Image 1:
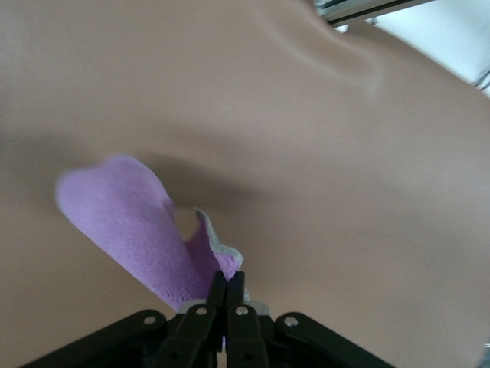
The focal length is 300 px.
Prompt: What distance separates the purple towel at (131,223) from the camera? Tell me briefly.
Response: 19.0 cm or so.

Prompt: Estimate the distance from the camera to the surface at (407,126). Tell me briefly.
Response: The depth is 65.8 cm.

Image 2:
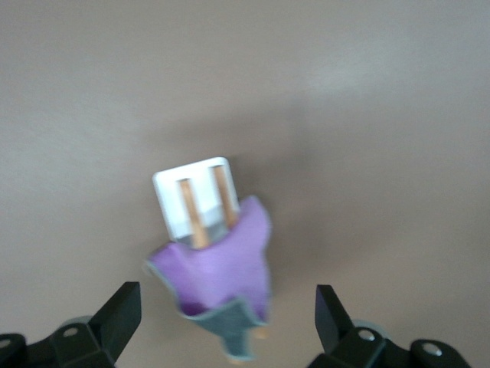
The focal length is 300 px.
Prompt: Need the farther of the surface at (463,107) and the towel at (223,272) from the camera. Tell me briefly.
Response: The surface at (463,107), I'd say.

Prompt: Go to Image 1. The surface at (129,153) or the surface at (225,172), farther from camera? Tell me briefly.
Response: The surface at (225,172) is more distant.

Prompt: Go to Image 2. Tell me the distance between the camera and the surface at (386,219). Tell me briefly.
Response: The depth is 53.8 cm.

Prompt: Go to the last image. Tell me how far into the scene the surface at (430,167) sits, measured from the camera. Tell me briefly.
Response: 54.4 cm, roughly.

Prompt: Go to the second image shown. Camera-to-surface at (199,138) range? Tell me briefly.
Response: Maybe 43.1 cm.

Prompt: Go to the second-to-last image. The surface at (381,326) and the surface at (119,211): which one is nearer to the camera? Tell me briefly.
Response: Pretty sure it's the surface at (119,211).

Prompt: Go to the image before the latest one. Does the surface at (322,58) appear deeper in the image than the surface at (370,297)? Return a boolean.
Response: False

